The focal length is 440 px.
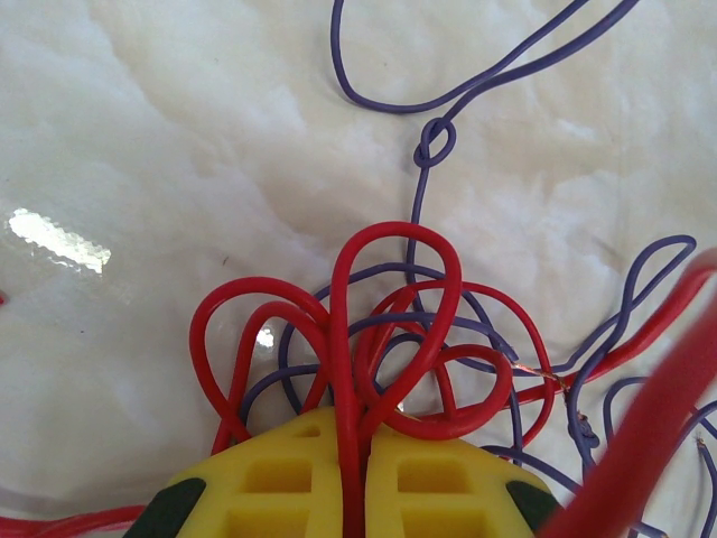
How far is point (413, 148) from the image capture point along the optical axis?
107 mm

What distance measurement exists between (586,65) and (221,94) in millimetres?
103

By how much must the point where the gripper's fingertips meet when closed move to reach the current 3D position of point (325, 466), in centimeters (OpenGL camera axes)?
(-0.5, 0.4, 2.6)

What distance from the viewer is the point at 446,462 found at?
70 mm

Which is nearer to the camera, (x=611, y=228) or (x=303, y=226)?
(x=303, y=226)

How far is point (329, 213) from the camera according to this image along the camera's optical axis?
0.325ft

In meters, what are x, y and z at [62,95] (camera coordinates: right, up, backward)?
(-0.055, 0.033, -0.082)

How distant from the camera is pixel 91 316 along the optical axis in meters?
0.083

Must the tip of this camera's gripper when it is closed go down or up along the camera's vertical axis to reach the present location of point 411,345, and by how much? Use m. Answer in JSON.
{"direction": "up", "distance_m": 0.017}

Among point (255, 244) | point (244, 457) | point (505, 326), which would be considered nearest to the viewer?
point (244, 457)

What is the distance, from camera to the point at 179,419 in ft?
0.288

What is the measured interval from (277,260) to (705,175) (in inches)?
5.58

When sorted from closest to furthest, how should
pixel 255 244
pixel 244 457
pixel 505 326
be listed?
pixel 244 457
pixel 255 244
pixel 505 326

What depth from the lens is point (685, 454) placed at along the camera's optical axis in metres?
0.135

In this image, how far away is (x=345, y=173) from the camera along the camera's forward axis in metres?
0.101

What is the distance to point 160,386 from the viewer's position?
0.087 m

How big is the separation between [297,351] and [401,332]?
0.024m

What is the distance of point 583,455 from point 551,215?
0.066 metres

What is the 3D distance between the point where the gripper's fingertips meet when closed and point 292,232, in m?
0.045

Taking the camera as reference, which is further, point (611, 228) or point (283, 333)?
point (611, 228)

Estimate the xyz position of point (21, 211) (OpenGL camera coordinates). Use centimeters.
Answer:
(-6.0, 1.1, -8.0)

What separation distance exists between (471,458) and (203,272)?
0.061m

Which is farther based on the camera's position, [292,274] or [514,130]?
[514,130]

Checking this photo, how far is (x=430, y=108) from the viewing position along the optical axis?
0.108 m

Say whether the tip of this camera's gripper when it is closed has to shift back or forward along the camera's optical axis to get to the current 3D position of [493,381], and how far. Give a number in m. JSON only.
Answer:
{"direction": "forward", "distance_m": 0.019}

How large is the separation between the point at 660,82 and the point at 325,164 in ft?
0.373

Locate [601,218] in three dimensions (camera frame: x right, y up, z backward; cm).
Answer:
(7.2, 1.6, -12.6)
